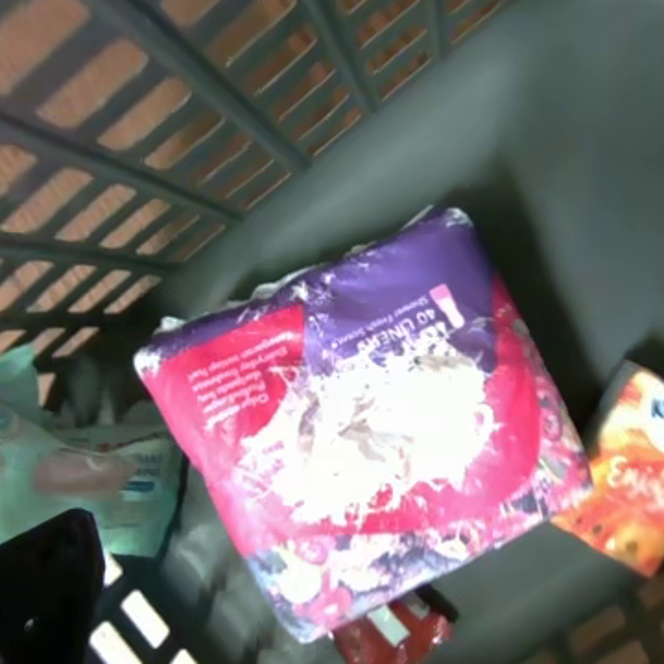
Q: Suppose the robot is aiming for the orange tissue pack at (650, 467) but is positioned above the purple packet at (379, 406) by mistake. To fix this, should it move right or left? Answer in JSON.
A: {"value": "right"}
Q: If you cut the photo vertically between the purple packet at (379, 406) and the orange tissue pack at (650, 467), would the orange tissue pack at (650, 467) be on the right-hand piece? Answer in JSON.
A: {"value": "yes"}
